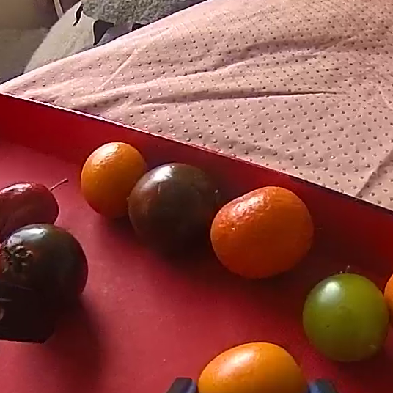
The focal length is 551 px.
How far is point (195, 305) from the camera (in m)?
0.218
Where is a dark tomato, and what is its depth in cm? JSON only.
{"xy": [40, 263], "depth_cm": 19.3}
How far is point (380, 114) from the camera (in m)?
0.305
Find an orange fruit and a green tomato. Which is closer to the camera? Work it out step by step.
Orange fruit: pixel (253, 391), depth ≈ 13.2 cm
Green tomato: pixel (345, 316), depth ≈ 18.5 cm
Compare the depths: 13.2 < 18.5
Closer to the camera: orange fruit
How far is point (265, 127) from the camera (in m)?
0.309
